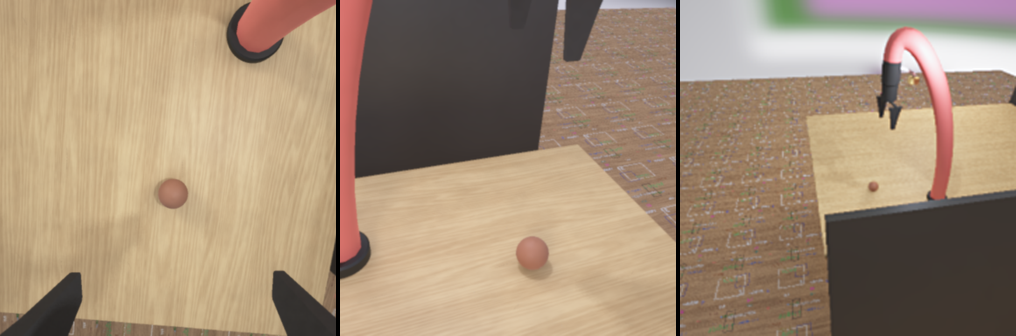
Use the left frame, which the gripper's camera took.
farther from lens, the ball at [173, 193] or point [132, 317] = point [132, 317]
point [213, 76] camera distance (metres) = 0.475
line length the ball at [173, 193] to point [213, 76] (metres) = 0.206
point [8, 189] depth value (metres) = 0.513
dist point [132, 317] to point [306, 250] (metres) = 0.349
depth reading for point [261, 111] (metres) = 0.481
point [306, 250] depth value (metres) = 0.515
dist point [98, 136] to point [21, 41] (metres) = 0.193
